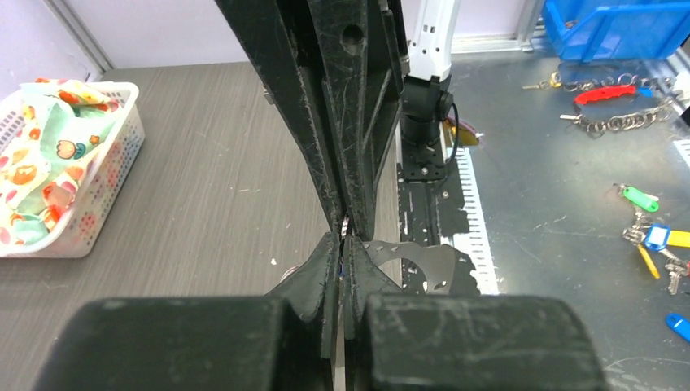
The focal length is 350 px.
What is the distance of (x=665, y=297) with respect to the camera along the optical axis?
0.450 meters

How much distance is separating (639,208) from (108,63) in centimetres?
115.5

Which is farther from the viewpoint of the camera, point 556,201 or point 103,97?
point 103,97

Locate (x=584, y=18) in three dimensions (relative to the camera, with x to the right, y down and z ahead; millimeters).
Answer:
(449, -335, 650)

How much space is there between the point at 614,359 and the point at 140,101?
0.959m

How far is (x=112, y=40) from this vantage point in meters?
0.835

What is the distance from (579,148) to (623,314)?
283 millimetres

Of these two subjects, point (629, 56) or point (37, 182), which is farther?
point (629, 56)

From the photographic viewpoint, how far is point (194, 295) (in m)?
0.514

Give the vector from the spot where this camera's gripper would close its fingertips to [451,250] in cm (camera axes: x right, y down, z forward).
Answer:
(14.9, 5.4, 32.9)

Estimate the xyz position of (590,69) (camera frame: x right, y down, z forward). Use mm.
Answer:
(497, -259, 704)

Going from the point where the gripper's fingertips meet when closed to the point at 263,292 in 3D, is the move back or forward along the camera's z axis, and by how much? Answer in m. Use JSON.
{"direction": "forward", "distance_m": 0.358}

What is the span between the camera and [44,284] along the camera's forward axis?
0.546 m

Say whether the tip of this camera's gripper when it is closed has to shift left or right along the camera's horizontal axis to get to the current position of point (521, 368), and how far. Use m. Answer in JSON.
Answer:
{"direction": "right", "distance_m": 0.018}

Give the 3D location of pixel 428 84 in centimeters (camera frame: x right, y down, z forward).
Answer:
(12.1, -16.4, 50.6)

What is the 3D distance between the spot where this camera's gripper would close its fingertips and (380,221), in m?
0.411

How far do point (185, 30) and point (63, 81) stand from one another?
293mm

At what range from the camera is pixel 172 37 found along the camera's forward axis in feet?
2.678

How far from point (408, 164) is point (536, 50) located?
43.0 cm

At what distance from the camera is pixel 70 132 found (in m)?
0.551

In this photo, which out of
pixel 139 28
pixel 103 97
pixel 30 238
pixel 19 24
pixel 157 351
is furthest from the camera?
pixel 139 28

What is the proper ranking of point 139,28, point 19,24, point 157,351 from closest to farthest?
point 157,351 → point 19,24 → point 139,28

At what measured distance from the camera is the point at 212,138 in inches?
27.53

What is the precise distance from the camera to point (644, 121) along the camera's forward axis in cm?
61.3

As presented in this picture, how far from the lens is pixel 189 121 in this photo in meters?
0.733

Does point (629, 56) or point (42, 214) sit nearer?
point (42, 214)

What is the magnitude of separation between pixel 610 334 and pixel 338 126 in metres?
0.493
